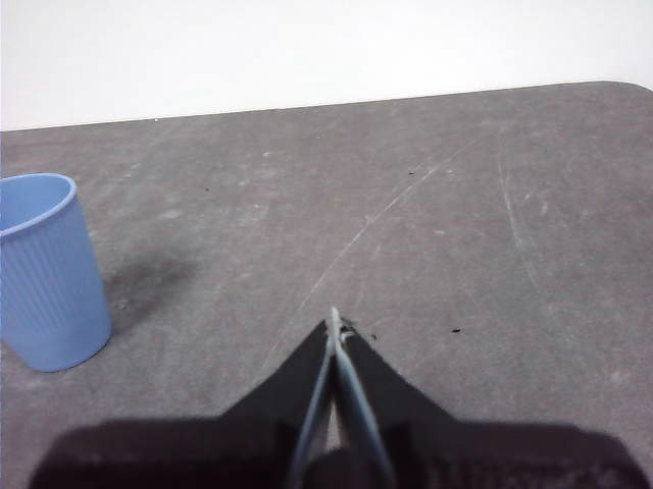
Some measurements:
Estimate how far from the lens the surface at (547,121) is. (Unit: centimetres) Answer: 57.8
Range to the surface at (36,247)? (Unit: centimetres) Answer: 23.9
Guess how far the surface at (342,159) is from the lens. (Unit: centimetres) Answer: 53.6
depth from camera for the surface at (67,323)
(Unit: centimetres) Answer: 27.2
Give me the depth of the surface at (105,209). (Unit: centimetres) Answer: 47.7
What's the camera depth reading for the surface at (169,43)? (Unit: centimetres) Answer: 66.1
What distance is the surface at (151,46) from the camera at? (Unit: centimetres) Answer: 66.4
